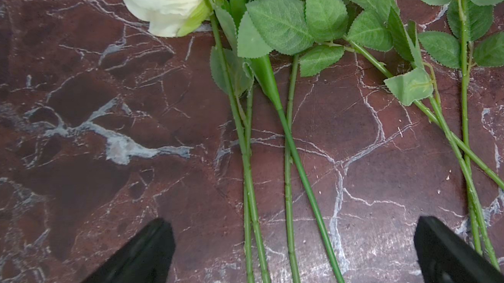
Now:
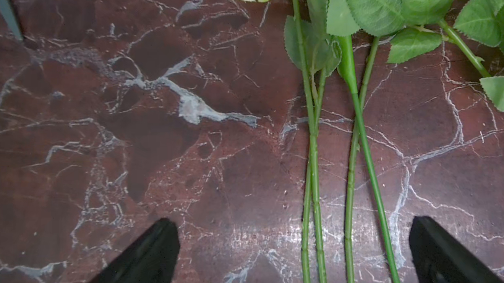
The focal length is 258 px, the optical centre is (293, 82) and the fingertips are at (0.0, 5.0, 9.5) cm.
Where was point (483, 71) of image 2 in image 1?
[387, 74]
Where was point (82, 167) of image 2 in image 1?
out of view
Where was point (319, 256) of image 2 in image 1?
[265, 277]
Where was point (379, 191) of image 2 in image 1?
[315, 200]
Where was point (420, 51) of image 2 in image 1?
[327, 62]
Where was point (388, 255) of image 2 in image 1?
[332, 261]
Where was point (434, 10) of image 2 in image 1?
[336, 27]
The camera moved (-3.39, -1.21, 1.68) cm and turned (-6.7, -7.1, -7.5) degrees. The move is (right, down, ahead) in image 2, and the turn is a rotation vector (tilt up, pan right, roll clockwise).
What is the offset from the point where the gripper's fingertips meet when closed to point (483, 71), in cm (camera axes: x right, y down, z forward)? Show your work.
In image 1: (387, 74)
Lens distortion: small
Without the rotation = (387, 74) rotated by (6.7, 7.1, 7.5) degrees = (428, 58)
Disparity in x = 428 - 483 = -55 px
Pixels from centre = 428 - 293 = 135 px
Depth = (focal length * move right - pixels from centre * move ahead) / disparity = (258 * (-3.39) - 135 * 1.68) / (-55) = (-874.62 - 226.8) / (-55) = -1101.42 / (-55) = 20.0 cm
Right of the camera = (x - centre x) * depth / focal length = (483 - 293) * 20.0 / 258 = 14.7 cm
Down from the camera = (y - centre y) * depth / focal length = (71 - 82) * 20.0 / 258 = -0.9 cm
Offset = (right, down, depth) - fingertips = (14.7, -0.9, 20.0) - (0.0, 5.0, 9.5) = (14.7, -5.9, 10.5) cm
Is that point where the fingertips would close? no
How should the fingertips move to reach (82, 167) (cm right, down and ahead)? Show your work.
In image 1: out of view, so can't triangulate
Depth by eye ≈ 20.8 cm
Right of the camera ≈ -17.2 cm
Down from the camera ≈ 6.5 cm
Offset = (right, down, depth) - fingertips = (-17.2, 6.5, 20.8) - (0.0, 5.0, 9.5) = (-17.2, 1.5, 11.3) cm
Is that point where the fingertips would close? no
